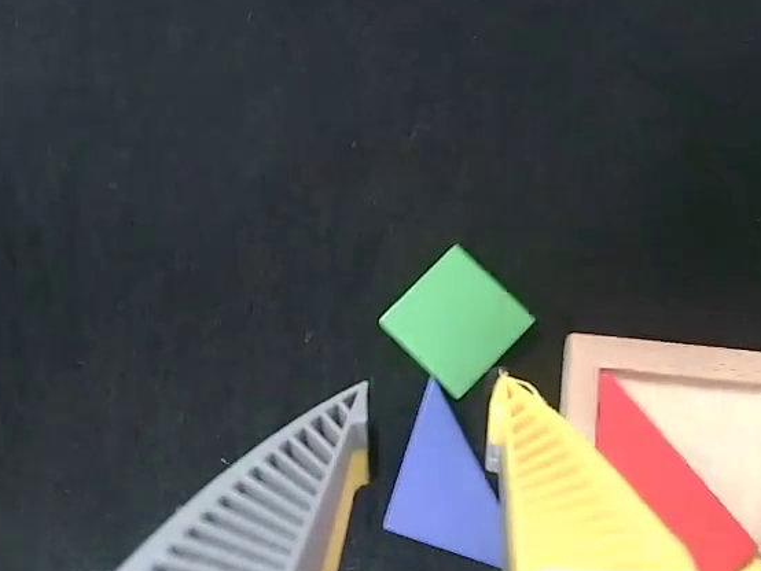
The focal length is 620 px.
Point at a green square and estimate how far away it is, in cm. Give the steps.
Pixel: (456, 320)
Opposite edges: (416, 282), (497, 360)
Size in pixels = sqrt((497 - 416)^2 + (360 - 282)^2) = 112 px
True size: about 3.4 cm
Depth = focal length * true size / size in pixels = 620 * 3.4 / 112 = 18.8 cm
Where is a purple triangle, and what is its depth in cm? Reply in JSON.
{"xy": [444, 505], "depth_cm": 18.2}
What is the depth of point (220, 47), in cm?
21.2
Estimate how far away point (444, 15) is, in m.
0.21
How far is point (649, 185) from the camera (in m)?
0.20
